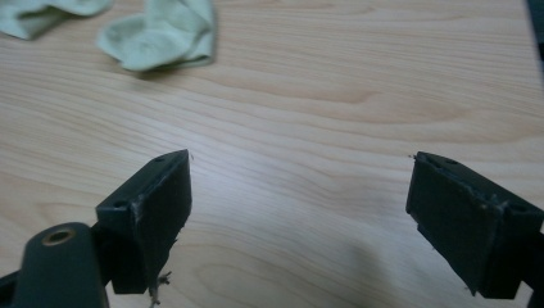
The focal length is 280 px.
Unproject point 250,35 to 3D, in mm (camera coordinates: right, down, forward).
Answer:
(-16, -95, 222)

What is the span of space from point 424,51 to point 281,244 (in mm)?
164

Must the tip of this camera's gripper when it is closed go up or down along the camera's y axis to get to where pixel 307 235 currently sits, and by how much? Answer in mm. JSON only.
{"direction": "down", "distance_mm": 29}

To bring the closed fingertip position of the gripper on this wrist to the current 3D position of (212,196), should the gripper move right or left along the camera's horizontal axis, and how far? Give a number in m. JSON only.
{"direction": "left", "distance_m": 0.039}

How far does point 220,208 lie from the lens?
5.48 inches

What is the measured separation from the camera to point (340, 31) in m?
0.213

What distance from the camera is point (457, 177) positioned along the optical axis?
75 mm

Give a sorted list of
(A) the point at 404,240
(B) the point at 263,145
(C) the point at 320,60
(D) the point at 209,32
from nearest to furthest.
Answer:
(A) the point at 404,240
(B) the point at 263,145
(C) the point at 320,60
(D) the point at 209,32

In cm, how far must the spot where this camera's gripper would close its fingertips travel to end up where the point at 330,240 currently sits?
3.8

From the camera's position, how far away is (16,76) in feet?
0.721

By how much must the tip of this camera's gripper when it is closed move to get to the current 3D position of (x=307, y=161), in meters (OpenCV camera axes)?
(0.011, -0.005, 0.038)

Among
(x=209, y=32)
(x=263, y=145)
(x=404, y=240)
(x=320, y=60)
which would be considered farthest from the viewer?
(x=209, y=32)

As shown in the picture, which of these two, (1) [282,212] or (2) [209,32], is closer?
(1) [282,212]

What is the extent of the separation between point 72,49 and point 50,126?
0.294 feet

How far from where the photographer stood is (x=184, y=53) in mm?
201

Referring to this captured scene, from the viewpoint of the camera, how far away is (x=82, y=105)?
0.631 ft

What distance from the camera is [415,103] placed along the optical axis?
16.6 cm

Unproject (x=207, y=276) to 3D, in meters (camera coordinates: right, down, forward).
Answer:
(-0.028, 0.053, 0.122)

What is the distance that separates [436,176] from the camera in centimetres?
8.1

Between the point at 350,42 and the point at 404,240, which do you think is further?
the point at 350,42

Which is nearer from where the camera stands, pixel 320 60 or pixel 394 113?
pixel 394 113

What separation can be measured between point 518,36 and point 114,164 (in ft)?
0.913

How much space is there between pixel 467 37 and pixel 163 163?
0.223m

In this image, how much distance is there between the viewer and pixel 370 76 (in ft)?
0.599

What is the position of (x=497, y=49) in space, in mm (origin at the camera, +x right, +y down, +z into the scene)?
(153, -71, 187)

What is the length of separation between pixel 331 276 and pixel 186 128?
0.380 feet

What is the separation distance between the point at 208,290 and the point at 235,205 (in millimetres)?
40
